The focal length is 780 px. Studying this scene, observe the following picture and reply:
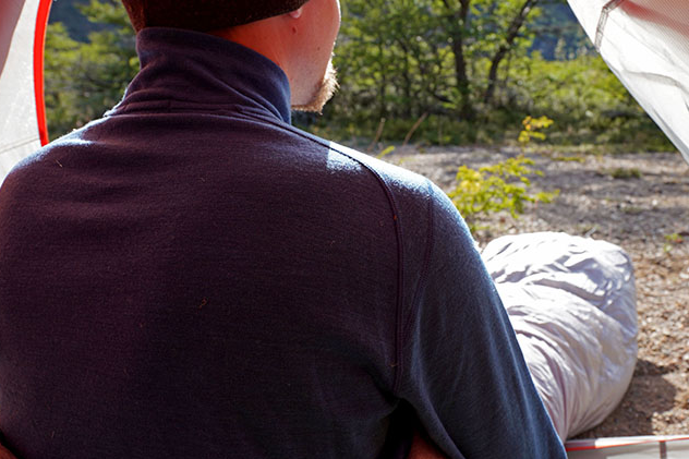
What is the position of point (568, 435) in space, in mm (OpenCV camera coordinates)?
(615, 563, 2090)

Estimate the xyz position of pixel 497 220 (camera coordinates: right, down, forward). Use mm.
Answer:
(924, -53, 4581)

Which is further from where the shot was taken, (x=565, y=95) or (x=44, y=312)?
(x=565, y=95)

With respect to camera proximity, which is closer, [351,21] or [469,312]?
[469,312]

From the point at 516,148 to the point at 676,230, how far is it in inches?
110

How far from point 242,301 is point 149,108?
10.3 inches

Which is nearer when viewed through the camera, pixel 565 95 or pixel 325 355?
pixel 325 355

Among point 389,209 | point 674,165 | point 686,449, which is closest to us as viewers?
point 389,209

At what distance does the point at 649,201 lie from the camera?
191 inches

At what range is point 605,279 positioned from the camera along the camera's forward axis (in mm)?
2362

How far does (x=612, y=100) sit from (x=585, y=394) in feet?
20.8

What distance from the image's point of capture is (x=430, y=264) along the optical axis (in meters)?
0.76

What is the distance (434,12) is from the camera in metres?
8.93

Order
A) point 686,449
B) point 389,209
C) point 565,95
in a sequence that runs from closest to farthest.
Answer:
point 389,209, point 686,449, point 565,95

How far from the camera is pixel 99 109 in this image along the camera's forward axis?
30.9 feet

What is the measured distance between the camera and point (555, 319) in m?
2.11

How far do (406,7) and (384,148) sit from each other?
8.17 ft

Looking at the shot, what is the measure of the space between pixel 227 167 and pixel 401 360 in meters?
0.26

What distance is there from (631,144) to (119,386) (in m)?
6.66

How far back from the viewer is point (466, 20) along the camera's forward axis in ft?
28.3

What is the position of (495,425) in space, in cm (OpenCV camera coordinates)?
(18, 23, 90)

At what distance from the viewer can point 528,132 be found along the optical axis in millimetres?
4079

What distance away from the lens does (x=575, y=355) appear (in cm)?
210
